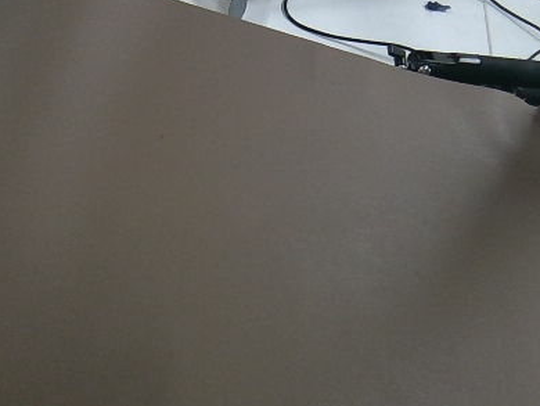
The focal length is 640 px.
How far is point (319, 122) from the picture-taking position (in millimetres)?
390

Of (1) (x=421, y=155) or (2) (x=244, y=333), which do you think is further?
(1) (x=421, y=155)

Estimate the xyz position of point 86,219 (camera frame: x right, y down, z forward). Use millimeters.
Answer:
(-88, 8, 309)

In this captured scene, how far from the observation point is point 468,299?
13.55 inches

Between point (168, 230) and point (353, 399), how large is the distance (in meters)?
0.119

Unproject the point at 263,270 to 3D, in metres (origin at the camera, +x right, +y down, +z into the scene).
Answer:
(-0.003, 0.034, 0.319)

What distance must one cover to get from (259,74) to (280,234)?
117mm

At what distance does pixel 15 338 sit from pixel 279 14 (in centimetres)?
43.6

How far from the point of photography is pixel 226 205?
13.22 inches

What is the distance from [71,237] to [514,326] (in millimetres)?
233

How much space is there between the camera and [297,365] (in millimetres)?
295

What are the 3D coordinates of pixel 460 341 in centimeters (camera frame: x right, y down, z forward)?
(9.7, 7.1, 32.7)

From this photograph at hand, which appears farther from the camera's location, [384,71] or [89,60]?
[384,71]

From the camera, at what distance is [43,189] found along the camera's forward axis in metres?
0.312

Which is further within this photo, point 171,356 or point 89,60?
point 89,60

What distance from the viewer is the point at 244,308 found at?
0.999ft

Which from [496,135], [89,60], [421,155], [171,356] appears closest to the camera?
[171,356]

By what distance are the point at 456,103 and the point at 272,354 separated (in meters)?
0.232

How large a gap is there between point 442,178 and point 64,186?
0.219 meters

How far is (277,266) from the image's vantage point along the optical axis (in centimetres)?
32.3

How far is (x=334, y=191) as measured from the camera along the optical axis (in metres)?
0.362

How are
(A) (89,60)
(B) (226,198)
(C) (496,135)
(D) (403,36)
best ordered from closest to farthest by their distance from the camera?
(B) (226,198)
(A) (89,60)
(C) (496,135)
(D) (403,36)

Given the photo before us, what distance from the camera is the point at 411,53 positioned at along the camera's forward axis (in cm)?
54.9
